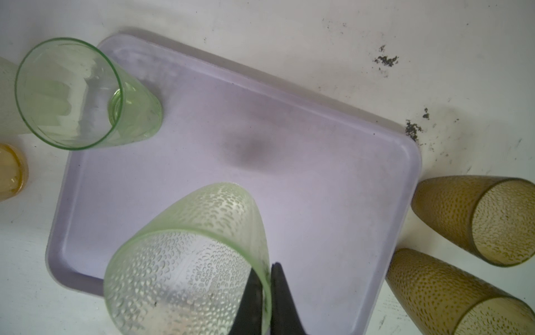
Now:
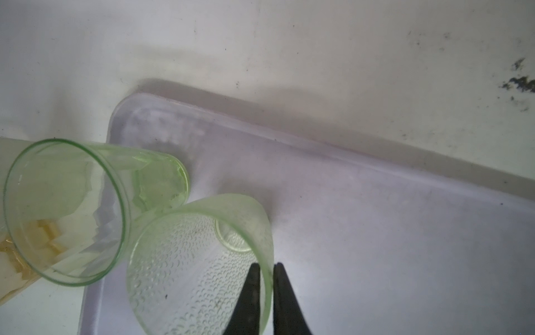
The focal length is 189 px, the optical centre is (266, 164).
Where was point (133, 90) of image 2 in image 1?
[113, 34]
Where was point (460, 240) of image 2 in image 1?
[351, 158]
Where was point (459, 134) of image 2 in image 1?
[352, 89]
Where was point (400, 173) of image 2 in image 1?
[316, 112]
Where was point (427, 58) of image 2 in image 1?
[333, 37]
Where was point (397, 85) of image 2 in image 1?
[315, 53]
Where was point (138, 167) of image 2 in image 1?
[128, 77]
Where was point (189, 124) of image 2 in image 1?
[164, 67]
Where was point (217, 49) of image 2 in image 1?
[190, 10]
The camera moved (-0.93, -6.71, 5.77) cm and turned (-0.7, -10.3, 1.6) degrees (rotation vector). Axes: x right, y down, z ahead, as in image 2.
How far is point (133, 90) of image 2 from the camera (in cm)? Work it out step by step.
In image 1: (113, 34)
Lens distortion: small, but non-square pixels can throw off triangulation
Depth by eye ≈ 17.0 cm
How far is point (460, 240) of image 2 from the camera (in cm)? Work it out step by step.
In image 1: (351, 158)
Lens distortion: small
Corrected for the turn = (351, 158) rotated by (0.7, 10.3, -1.6) degrees = (396, 152)
Parallax in y = 152 − 240 = -88 px
Pixels from centre = 152 − 164 = -12 px
Depth = (focal length × move down − pixels from centre × move ahead) ÷ parallax = (189 × (-6.71) − (-12) × 5.77) ÷ (-88) = (-1268.19 − (-69.24)) ÷ (-88) = -1198.95 ÷ (-88) = 13.6 cm
